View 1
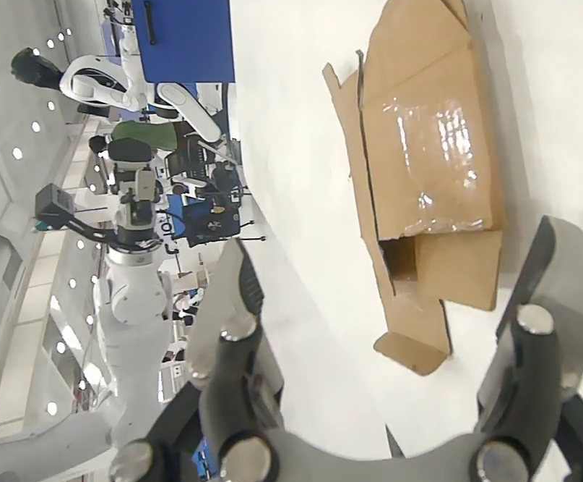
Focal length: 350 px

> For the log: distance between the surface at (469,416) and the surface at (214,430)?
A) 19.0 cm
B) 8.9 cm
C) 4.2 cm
A
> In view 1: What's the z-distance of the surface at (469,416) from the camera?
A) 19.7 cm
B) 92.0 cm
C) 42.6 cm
A
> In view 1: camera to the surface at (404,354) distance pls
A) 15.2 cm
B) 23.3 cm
B
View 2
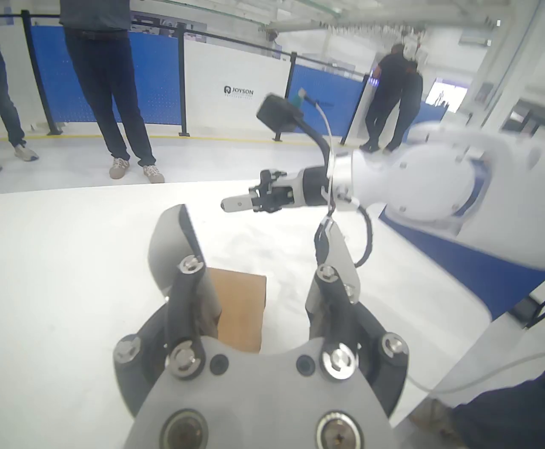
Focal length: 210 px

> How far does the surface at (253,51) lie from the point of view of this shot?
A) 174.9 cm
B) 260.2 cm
B
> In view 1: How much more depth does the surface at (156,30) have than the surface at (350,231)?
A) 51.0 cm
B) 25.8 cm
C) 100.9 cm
C
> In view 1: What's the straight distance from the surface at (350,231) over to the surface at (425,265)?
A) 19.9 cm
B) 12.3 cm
B
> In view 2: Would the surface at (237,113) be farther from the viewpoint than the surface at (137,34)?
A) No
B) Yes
B
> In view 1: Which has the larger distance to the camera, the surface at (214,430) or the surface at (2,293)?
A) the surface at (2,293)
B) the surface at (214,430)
A
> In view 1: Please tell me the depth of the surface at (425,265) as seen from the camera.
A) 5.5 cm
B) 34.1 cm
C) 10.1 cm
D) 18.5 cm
D
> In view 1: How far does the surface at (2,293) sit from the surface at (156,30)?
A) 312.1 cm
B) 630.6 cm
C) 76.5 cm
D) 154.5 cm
B
